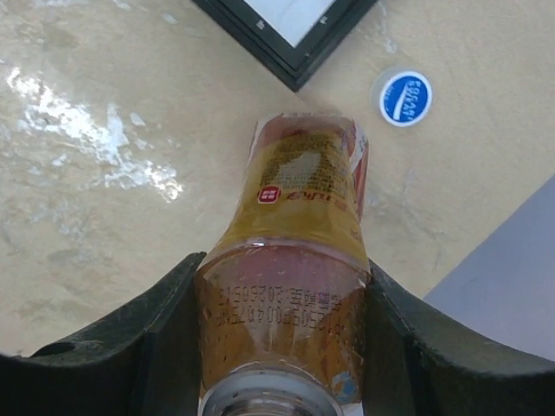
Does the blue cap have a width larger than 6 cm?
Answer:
no
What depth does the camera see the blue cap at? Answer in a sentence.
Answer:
The range from the camera to the blue cap is 23.4 cm.
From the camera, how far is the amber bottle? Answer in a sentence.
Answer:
The distance from the camera to the amber bottle comes out to 11.6 cm.
